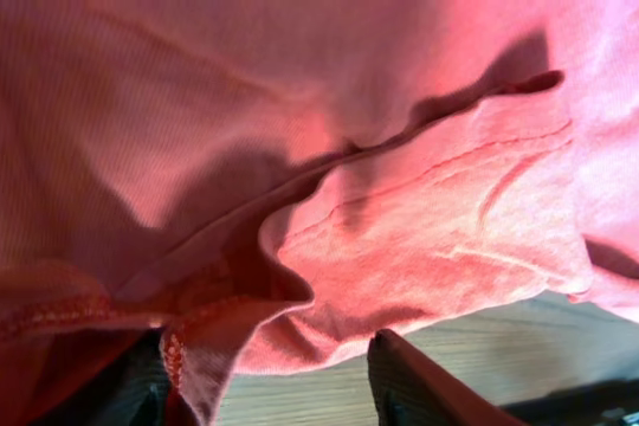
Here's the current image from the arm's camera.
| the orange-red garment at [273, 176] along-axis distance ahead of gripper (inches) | 0.6 |
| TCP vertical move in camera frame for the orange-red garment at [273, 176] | up |
